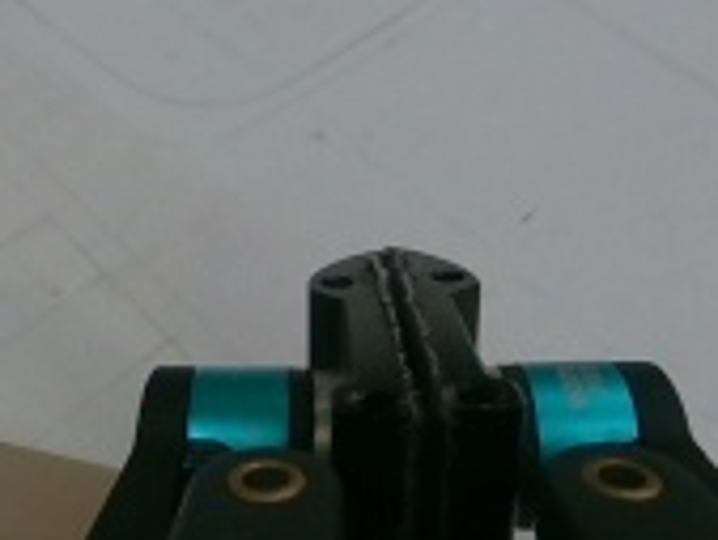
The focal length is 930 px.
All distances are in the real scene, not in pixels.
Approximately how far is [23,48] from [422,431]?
16.6 cm

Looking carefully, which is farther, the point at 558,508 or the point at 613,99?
the point at 613,99

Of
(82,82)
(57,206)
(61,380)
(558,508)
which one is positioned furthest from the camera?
(82,82)

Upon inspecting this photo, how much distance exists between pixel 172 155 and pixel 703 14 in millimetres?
134

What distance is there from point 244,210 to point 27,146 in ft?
0.161

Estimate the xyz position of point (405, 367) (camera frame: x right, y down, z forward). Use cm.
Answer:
(0.4, 0.9, 8.5)

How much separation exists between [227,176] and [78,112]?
37mm

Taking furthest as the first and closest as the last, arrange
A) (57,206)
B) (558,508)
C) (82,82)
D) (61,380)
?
1. (82,82)
2. (57,206)
3. (61,380)
4. (558,508)

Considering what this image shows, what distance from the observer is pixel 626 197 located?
0.197 m

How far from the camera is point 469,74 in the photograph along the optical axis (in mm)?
214

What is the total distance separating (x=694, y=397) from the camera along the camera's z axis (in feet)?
0.559

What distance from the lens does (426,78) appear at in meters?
0.212

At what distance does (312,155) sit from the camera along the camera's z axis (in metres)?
0.196

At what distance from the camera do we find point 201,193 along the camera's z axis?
0.188m

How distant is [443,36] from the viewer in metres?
0.221

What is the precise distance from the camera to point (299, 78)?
209 mm

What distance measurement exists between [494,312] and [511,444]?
10.0 cm

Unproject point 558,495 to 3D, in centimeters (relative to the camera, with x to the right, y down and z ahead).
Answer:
(1.5, 1.7, 6.9)

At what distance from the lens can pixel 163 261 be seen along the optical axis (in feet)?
0.581

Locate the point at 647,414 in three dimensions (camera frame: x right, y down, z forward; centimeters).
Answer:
(2.5, 1.3, 8.3)

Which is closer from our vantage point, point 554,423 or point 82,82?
point 554,423

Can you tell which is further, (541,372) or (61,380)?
(61,380)

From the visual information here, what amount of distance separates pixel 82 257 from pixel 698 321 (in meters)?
0.119
